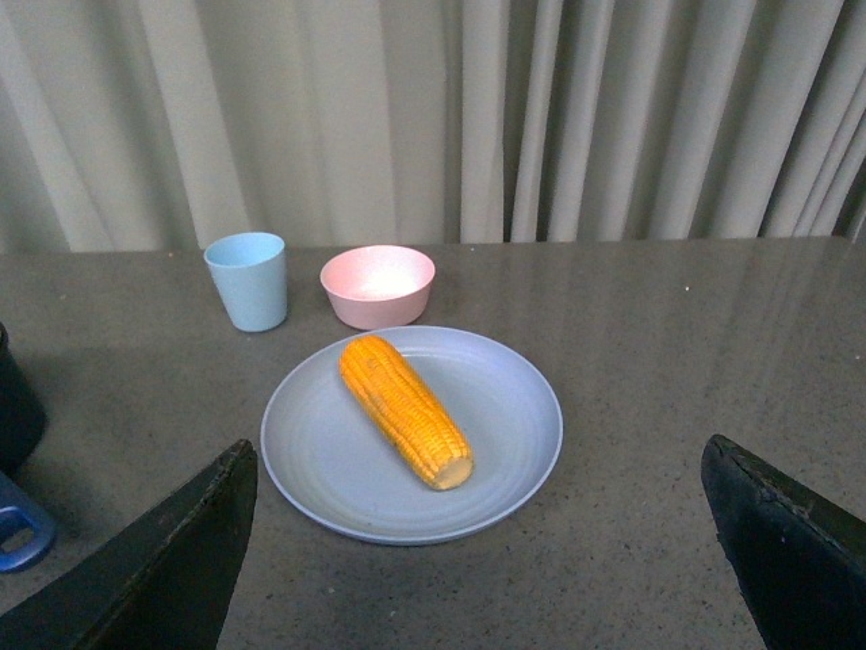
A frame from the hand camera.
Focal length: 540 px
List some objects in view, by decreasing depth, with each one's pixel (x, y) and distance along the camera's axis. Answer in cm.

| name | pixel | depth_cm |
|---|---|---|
| white curtain | [126, 125] | 64.5 |
| pink bowl | [372, 286] | 61.3 |
| light blue cup | [248, 271] | 50.5 |
| yellow corn cob | [378, 375] | 41.3 |
| black cylindrical object | [22, 416] | 41.0 |
| white plate | [321, 450] | 40.5 |

